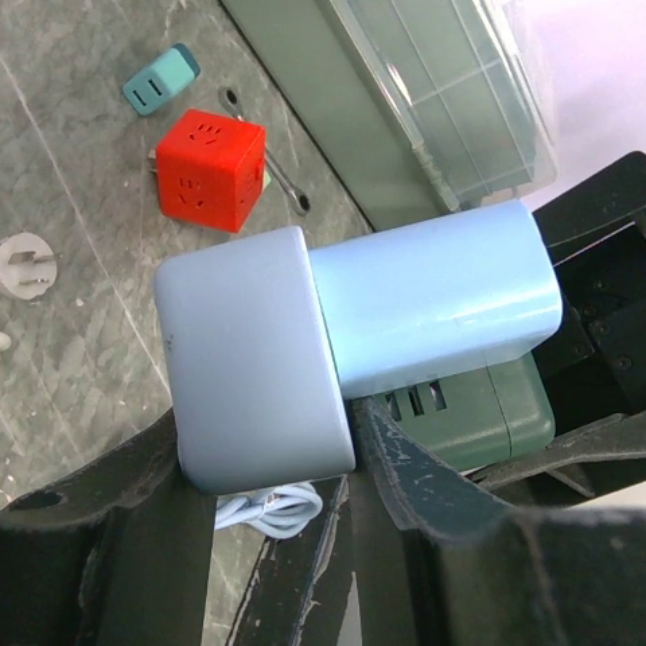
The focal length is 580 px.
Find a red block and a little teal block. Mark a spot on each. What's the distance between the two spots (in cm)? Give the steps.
Red block: pixel (211, 147), depth ≈ 39.5 cm
Little teal block: pixel (172, 70), depth ≈ 41.4 cm
Difference across the image ≈ 6.9 cm
Depth difference = 41.4 − 39.5 = 1.9 cm
Total distance = √(difference across the image² + depth difference²) = √(6.9² + 1.9²) = 7.2 cm
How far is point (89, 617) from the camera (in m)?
0.06
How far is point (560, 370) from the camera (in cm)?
23.5
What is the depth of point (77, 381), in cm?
35.0
